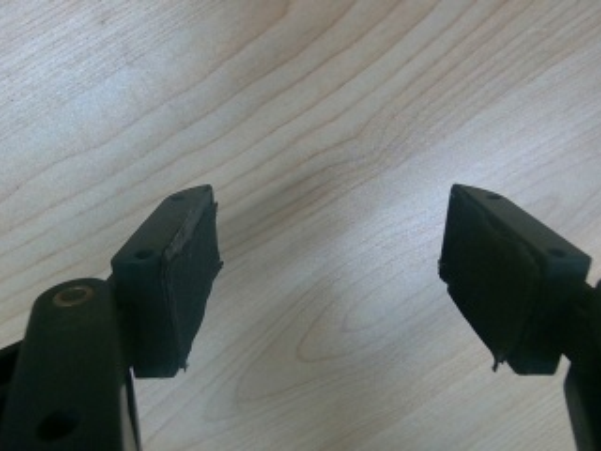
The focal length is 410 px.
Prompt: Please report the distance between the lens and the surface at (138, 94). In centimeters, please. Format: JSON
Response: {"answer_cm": 15.4}

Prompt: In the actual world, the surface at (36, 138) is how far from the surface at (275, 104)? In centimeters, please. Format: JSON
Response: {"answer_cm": 9.0}

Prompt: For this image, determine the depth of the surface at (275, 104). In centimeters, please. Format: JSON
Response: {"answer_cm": 15.8}

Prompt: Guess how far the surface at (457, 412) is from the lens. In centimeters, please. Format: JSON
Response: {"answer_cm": 17.1}

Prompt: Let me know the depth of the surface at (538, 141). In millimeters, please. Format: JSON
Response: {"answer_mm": 167}

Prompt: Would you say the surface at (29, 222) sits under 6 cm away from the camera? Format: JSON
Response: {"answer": false}

